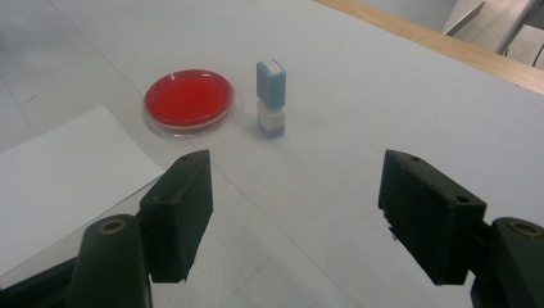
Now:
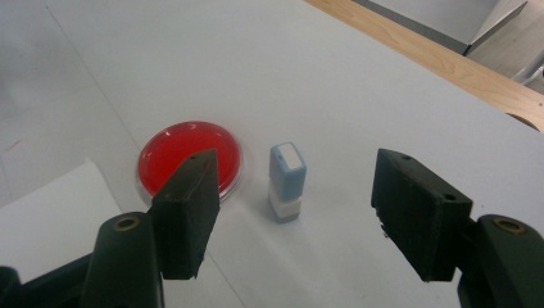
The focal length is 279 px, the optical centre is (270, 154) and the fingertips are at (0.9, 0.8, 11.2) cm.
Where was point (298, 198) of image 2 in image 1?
[281, 108]
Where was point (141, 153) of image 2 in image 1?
[146, 95]
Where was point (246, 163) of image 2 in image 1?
[237, 100]
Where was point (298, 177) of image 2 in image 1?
[280, 83]
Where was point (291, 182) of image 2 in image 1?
[275, 90]
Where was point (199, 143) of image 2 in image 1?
[196, 84]
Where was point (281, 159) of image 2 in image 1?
[265, 68]
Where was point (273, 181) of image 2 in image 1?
[261, 95]
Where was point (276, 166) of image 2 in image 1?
[262, 74]
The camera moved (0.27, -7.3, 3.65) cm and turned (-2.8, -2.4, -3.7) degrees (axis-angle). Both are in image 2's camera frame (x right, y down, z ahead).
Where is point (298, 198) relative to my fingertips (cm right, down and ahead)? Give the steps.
Same point in image 1: (281, 108)
Lens distortion: small
Without the rotation = (281, 108) rotated by (2.8, 2.4, 3.7) degrees = (296, 95)
Disparity in y = 95 - 198 = -103 px
Pixels from centre = 95 - 154 = -59 px
Depth = (focal length · move down - pixels from centre · move ahead) / disparity = (279 · (-7.3) - (-59) · 3.65) / (-103) = (-2036.7 - (-215.35)) / (-103) = -1821.35 / (-103) = 17.7 cm
Right of the camera = (x - centre x) · depth / focal length = (298 - 270) · 17.7 / 279 = 1.8 cm
Down from the camera = (y - centre y) · depth / focal length = (198 - 154) · 17.7 / 279 = 2.8 cm
From the fingertips = (right, down, depth) - fingertips = (1.8, 2.8, 17.7) - (0.9, 0.8, 11.2) = (0.9, 2.0, 6.5) cm
Between the fingers? no
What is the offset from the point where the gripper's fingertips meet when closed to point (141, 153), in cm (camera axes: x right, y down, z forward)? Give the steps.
Same point in image 1: (146, 95)
Lens distortion: small
Without the rotation = (146, 95) rotated by (2.8, 2.4, 3.7) degrees = (163, 74)
Disparity in y = 74 - 153 = -79 px
Pixels from centre = 74 - 154 = -80 px
Depth = (focal length · move down - pixels from centre · move ahead) / disparity = (279 · (-7.3) - (-80) · 3.65) / (-79) = (-2036.7 - (-292)) / (-79) = -1744.7 / (-79) = 22.1 cm
Right of the camera = (x - centre x) · depth / focal length = (141 - 270) · 22.1 / 279 = -10.2 cm
Down from the camera = (y - centre y) · depth / focal length = (153 - 154) · 22.1 / 279 = -0.1 cm
From the fingertips = (right, down, depth) - fingertips = (-10.2, -0.1, 22.1) - (0.9, 0.8, 11.2) = (-11.1, -0.9, 10.9) cm
Between the fingers? no
